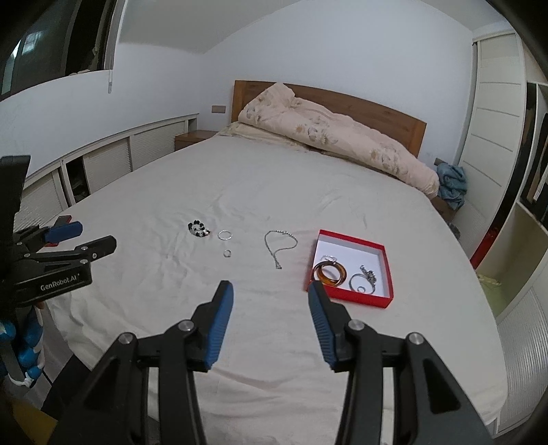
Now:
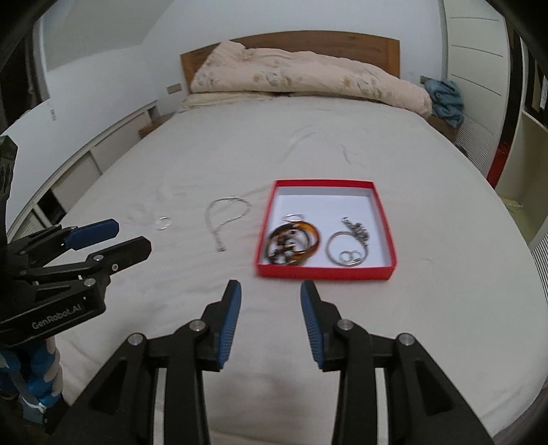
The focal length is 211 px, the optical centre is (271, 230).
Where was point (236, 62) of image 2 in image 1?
[283, 107]
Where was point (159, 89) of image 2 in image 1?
[205, 104]
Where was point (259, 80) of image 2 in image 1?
[301, 132]
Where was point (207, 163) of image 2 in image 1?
[259, 197]
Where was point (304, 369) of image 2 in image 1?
hidden
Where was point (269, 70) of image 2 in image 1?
[312, 125]
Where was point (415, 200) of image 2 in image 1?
[408, 264]
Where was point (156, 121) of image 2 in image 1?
[192, 133]
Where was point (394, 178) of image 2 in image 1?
[396, 246]
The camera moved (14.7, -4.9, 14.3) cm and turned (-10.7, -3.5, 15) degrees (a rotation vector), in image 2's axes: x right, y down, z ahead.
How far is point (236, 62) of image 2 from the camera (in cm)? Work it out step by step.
Match in image 1: (283, 107)
Lens distortion: too large to triangulate
Estimated depth ≈ 118.4 cm
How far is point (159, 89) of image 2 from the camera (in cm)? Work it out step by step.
Match in image 1: (205, 104)
Lens distortion: too large to triangulate
Estimated depth ≈ 155.9 cm
